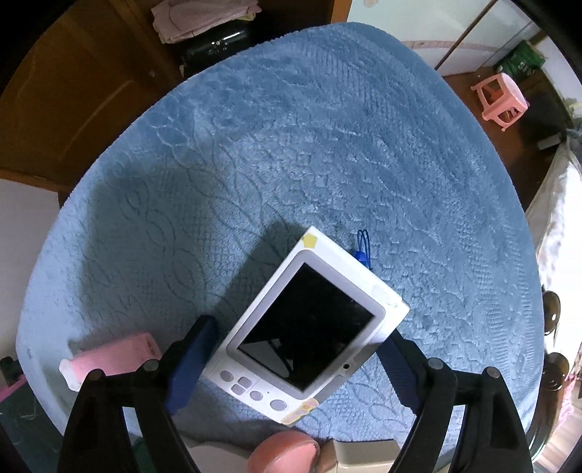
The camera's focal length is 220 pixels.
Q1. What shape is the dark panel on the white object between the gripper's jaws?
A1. The dark panel is rectangular.

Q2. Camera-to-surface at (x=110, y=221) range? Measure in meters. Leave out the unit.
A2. 0.097

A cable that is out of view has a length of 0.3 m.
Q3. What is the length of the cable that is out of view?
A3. The cable is 0.3 m long.

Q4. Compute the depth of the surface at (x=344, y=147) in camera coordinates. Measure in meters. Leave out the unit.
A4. 0.100

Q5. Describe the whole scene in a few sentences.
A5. A black two-fingered gripper is positioned around a white toy-like device with a dark screen, above a rounded surface covered in blue fabric. A pink and white block lies to the left, and more pink and pale objects are partly visible along the bottom edge. In the background there is a brown floor with a small pink stool at the upper right.

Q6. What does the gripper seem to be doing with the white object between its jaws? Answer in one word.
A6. Grasping

